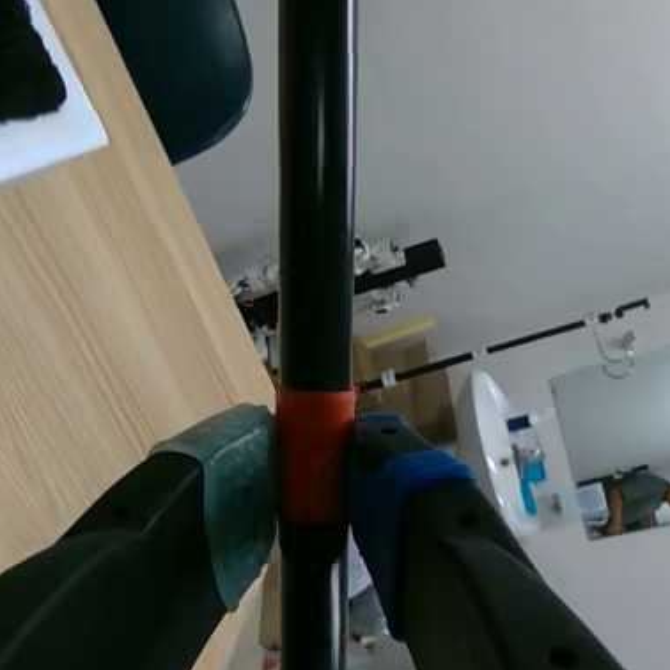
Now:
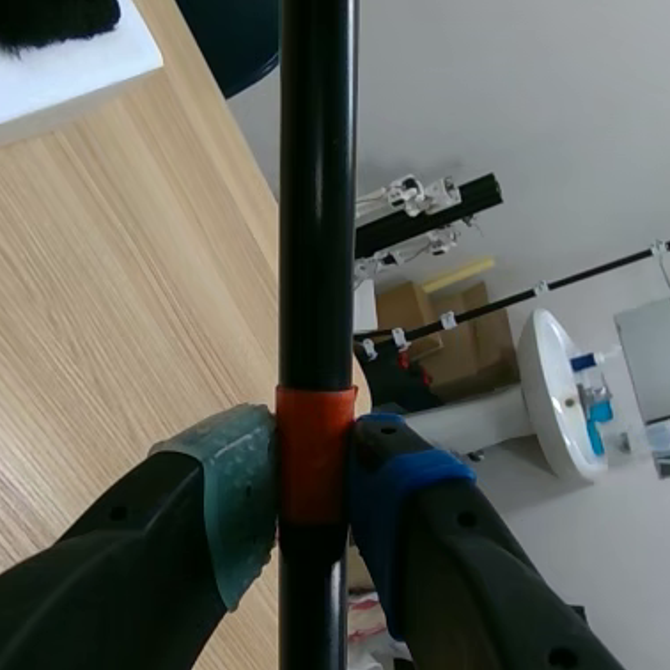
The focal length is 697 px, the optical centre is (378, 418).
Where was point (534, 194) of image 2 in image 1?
[475, 260]
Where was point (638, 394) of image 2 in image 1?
[570, 456]
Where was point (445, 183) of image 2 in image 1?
[391, 245]
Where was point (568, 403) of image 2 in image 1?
[502, 462]
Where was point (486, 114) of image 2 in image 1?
[432, 183]
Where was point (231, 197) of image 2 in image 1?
[171, 263]
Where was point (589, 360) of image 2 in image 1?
[524, 421]
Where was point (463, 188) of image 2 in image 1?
[408, 251]
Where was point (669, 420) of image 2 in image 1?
[599, 483]
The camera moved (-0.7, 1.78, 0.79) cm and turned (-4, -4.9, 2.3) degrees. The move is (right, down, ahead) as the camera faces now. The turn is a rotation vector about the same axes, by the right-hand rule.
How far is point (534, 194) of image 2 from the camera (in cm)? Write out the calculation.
In image 1: (475, 260)
Lens distortion: small
With the camera's turn undone = (475, 260) rotated by (4, 4.9, -2.3) degrees = (531, 200)
Parallax in y = 200 − 194 = 6 px, too small to triangulate
Estimated depth ≈ 208.0 cm
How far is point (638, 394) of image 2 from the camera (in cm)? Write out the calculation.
In image 1: (570, 456)
Lens distortion: small
With the camera's turn undone = (570, 456) rotated by (4, 4.9, -2.3) degrees = (636, 399)
Parallax in y = 399 − 394 = 5 px, too small to triangulate
Estimated depth ≈ 237.7 cm
